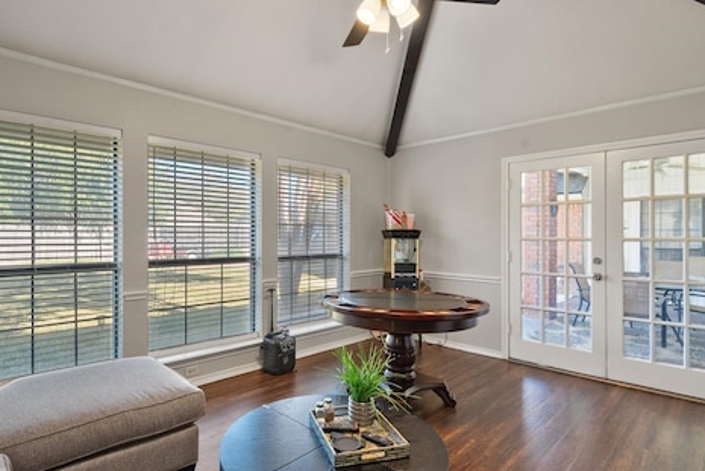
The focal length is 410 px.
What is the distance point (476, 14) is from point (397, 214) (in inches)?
82.6

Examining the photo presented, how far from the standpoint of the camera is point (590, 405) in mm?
3387

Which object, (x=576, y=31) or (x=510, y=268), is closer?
(x=576, y=31)

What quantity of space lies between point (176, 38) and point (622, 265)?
4.24 m

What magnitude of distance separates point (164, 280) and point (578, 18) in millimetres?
4005

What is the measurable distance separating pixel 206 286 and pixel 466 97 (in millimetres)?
3301

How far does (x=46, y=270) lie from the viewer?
2.66 m

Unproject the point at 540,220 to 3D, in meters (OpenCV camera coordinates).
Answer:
(1.88, -0.13, 4.44)

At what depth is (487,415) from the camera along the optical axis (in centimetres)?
308

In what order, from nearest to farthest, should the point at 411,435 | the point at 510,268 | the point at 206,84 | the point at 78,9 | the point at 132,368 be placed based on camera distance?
1. the point at 411,435
2. the point at 132,368
3. the point at 78,9
4. the point at 206,84
5. the point at 510,268

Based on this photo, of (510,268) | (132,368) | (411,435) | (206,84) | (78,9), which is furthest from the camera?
(510,268)

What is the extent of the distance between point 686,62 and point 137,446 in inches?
184

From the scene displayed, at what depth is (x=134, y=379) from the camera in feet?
6.61

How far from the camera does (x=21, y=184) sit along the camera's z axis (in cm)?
258

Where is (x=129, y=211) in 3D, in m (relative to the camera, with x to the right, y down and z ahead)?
(-1.78, -0.19, 3.09)

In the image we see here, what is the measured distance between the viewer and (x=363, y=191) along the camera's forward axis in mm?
5245

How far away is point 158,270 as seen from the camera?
10.8ft

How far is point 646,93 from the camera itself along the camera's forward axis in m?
3.90

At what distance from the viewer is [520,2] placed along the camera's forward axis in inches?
144

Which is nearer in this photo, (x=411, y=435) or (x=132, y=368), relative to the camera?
(x=411, y=435)

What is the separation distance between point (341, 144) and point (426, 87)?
111 centimetres

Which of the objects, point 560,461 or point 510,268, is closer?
point 560,461

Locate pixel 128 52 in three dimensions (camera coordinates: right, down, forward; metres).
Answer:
(-1.66, -1.34, 2.94)
